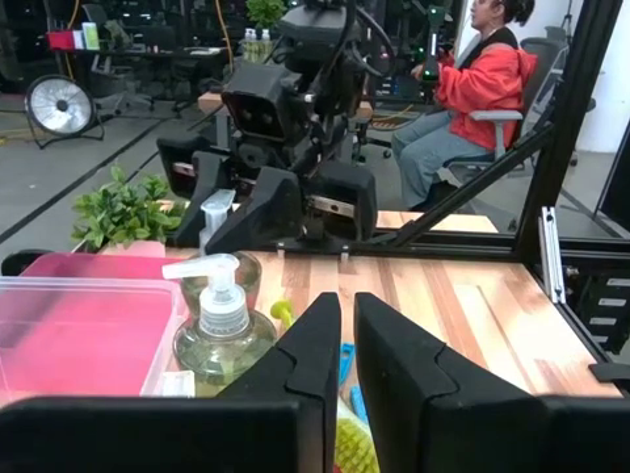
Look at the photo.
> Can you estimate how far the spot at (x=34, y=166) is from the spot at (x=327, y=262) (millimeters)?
3336
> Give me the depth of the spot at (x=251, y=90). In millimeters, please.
289
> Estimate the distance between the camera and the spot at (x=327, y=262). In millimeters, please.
663
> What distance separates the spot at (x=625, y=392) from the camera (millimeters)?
460
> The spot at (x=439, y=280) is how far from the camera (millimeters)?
632
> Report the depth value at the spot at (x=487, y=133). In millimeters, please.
1840
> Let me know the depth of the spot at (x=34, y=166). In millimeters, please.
3161
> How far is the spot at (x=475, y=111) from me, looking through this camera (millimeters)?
1780
